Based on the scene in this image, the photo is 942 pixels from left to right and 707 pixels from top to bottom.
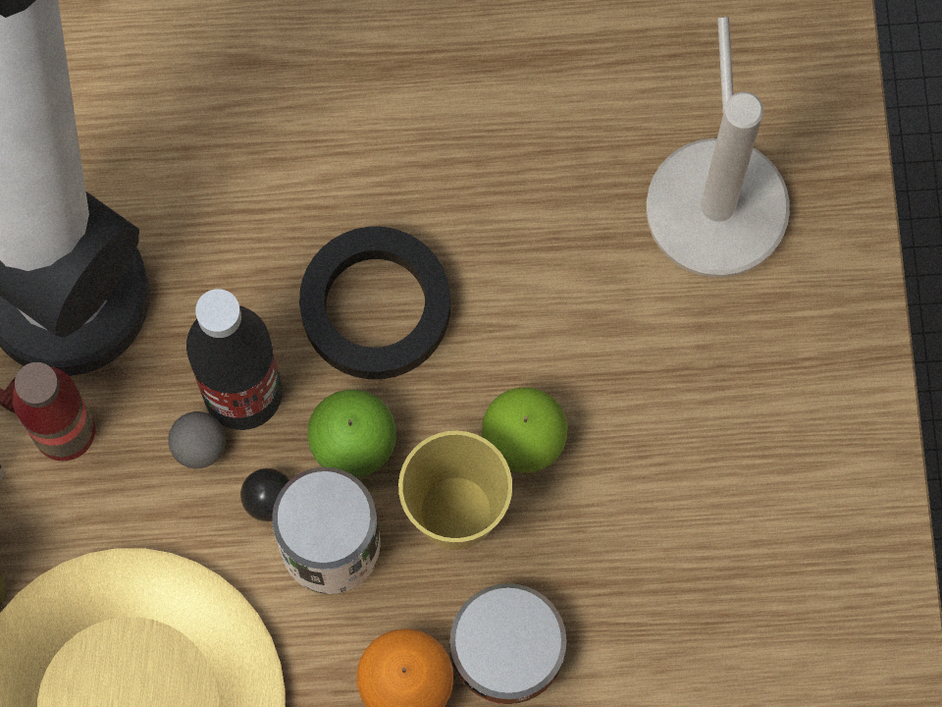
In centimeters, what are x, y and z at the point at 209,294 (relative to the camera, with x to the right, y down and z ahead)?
(-17.8, -4.0, 201.3)

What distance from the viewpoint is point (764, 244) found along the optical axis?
224.9 centimetres

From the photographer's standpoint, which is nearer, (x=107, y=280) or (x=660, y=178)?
(x=107, y=280)

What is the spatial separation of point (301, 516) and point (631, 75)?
1.503ft

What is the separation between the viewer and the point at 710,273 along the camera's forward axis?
224.5 centimetres

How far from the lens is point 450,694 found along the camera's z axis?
214.8 centimetres

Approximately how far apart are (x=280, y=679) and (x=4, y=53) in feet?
1.998

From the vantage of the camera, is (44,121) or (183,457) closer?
(44,121)

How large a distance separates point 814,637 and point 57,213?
64.5 cm

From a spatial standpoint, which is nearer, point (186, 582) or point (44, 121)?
point (44, 121)

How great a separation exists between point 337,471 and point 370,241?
0.707 ft

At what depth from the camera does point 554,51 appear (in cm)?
230.3

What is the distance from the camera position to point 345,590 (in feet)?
7.178

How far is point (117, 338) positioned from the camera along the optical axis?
86.98 inches

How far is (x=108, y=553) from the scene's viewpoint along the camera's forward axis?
218.7 cm

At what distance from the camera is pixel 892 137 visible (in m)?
3.150

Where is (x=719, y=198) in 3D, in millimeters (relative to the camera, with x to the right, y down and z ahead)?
(185, -115, 2199)
